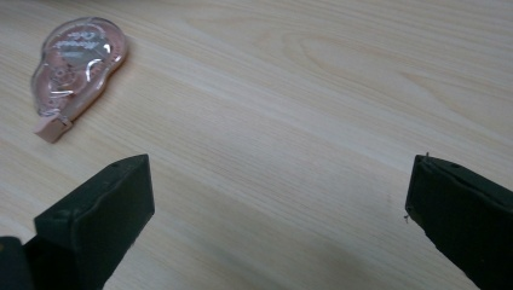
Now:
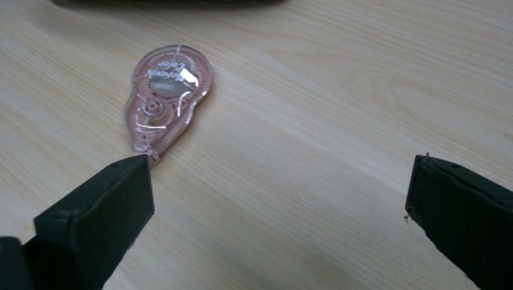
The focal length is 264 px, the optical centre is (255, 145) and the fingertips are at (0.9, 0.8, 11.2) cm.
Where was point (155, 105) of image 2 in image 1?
[63, 73]
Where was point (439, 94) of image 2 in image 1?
[344, 44]
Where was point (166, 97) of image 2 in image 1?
[75, 64]
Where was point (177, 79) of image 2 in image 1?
[86, 47]
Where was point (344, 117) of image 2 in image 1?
[254, 71]
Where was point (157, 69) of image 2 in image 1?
[67, 40]
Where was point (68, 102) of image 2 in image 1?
out of view
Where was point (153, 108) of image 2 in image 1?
[61, 75]
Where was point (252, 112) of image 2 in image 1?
[166, 75]
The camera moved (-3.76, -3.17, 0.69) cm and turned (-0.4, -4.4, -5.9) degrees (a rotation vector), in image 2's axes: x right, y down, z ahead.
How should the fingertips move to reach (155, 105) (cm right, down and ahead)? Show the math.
In image 1: (63, 73)
Lens distortion: small
Without the rotation = (63, 73) rotated by (0.4, 4.4, 5.9) degrees = (100, 57)
Shift in x = 100 - 155 = -55 px
Pixels from centre = 100 - 255 = -155 px
Depth = (focal length * move right - pixels from centre * move ahead) / shift = (264 * (-3.76) - (-155) * 0.69) / (-55) = (-992.64 - (-106.95)) / (-55) = -885.69 / (-55) = 16.1 cm
Right of the camera = (x - centre x) * depth / focal length = (155 - 255) * 16.1 / 264 = -6.1 cm
Down from the camera = (y - centre y) * depth / focal length = (105 - 145) * 16.1 / 264 = -2.4 cm
From the fingertips = (right, down, depth) - fingertips = (-6.1, -2.4, 16.1) - (0.9, 0.8, 11.2) = (-7.0, -3.2, 4.9) cm
Is that point where the fingertips would close? no
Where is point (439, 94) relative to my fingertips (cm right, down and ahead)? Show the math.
In image 1: (344, 44)
Lens distortion: small
Without the rotation = (344, 44) rotated by (0.4, 4.4, 5.9) degrees = (378, 50)
Shift in x = 378 - 439 = -61 px
Pixels from centre = 378 - 255 = 123 px
Depth = (focal length * move right - pixels from centre * move ahead) / shift = (264 * (-3.76) - 123 * 0.69) / (-61) = (-992.64 - 84.87) / (-61) = -1077.51 / (-61) = 17.7 cm
Right of the camera: about 12.5 cm
Down from the camera: about -3.5 cm
From the fingertips = (right, down, depth) - fingertips = (12.5, -3.5, 17.7) - (0.9, 0.8, 11.2) = (11.6, -4.3, 6.5) cm
Is that point where the fingertips would close? no
